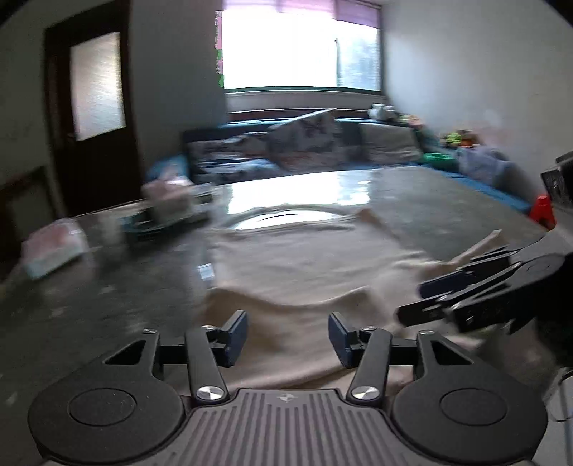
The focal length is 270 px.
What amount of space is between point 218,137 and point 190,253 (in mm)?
1796

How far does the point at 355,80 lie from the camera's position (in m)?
2.78

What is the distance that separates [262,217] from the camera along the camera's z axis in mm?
475

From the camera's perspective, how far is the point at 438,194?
0.58m

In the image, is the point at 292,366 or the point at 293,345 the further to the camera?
the point at 293,345

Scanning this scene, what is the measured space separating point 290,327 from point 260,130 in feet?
6.63

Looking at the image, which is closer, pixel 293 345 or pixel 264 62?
pixel 293 345

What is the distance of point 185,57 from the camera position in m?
1.58

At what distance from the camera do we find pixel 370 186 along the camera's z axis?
0.61 metres

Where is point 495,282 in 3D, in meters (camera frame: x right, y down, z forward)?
(0.135, 0.020, 0.135)

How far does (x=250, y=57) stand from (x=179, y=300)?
2967 mm

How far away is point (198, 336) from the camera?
3.66 inches

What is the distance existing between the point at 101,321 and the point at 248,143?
1871 millimetres

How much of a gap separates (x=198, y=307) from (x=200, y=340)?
205 mm

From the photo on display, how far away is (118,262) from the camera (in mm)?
357

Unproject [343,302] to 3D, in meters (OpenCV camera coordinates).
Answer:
(0.057, 0.051, 0.266)

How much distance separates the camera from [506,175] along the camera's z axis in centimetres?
159.4

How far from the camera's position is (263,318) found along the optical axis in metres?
0.24

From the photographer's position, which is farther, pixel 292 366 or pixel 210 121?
pixel 210 121

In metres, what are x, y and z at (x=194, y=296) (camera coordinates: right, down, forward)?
(-0.110, 0.051, 0.296)

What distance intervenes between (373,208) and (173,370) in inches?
17.44

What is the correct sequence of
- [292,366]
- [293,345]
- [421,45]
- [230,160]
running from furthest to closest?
[421,45] > [230,160] > [293,345] > [292,366]

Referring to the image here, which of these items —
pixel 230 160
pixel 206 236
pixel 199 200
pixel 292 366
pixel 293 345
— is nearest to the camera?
pixel 292 366
